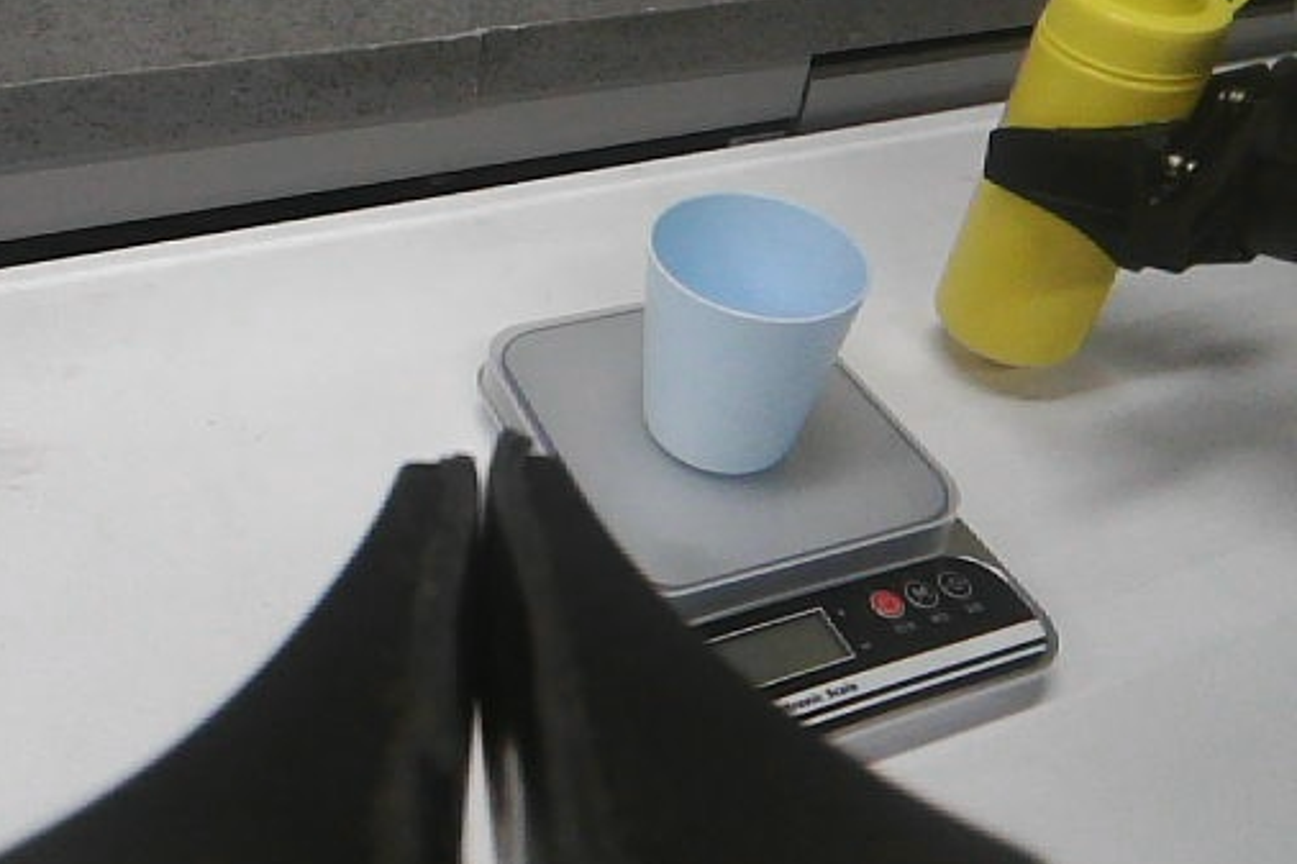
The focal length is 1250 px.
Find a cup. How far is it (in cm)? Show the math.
Location: (760, 280)
Endpoints: (737, 472), (765, 199)
Size in pixels = sqrt((765 - 737)^2 + (472 - 199)^2) = 274 px
Physical size ≈ 9.8 cm
Depth = focal length * physical size / size in pixels = 1250 * 9.8 / 274 = 44.7 cm
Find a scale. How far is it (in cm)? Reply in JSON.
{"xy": [831, 575], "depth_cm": 44.2}
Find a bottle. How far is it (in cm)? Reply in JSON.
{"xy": [1134, 19], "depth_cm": 44.2}
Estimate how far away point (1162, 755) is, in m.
0.415
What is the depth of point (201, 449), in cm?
50.3
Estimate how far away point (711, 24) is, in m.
0.664
